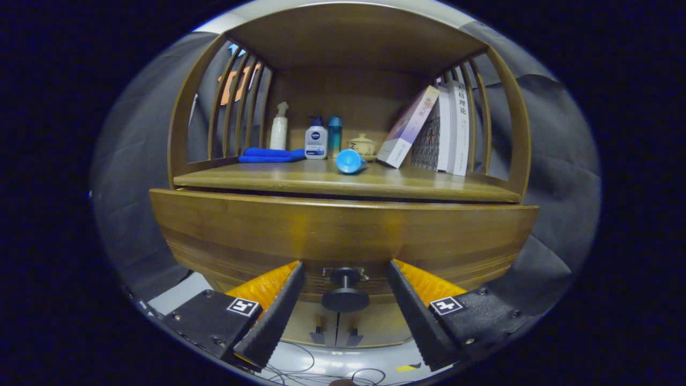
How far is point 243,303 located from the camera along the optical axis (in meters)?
0.061

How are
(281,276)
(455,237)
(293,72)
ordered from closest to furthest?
(281,276), (455,237), (293,72)

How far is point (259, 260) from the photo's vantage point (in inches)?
5.69

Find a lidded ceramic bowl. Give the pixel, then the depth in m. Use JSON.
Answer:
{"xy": [362, 145], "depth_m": 0.475}

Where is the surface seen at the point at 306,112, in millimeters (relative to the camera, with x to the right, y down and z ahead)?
(-139, -326, 511)

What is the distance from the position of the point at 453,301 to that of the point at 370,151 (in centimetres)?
47.9

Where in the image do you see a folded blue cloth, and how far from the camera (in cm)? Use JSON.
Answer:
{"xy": [270, 155], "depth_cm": 41.2}

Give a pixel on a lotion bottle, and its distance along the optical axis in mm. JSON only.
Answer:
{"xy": [315, 140], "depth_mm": 491}

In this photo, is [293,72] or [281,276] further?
[293,72]

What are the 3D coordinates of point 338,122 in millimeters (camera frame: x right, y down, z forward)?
(-28, -265, 497)

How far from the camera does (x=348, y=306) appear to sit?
11.0cm

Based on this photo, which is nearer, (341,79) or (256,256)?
(256,256)

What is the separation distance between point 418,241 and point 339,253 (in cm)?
7.1

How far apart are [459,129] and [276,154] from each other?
46.3 cm

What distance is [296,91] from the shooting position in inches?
18.96

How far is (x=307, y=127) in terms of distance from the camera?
0.531 meters

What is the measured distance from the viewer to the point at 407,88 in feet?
1.556

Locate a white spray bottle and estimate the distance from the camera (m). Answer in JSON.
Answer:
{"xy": [278, 127], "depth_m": 0.474}

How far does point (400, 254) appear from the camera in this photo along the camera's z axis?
144 mm

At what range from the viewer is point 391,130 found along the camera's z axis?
50.1 cm

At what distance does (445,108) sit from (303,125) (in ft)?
1.467

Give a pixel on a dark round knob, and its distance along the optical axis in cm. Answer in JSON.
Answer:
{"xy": [344, 294], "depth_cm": 10.8}
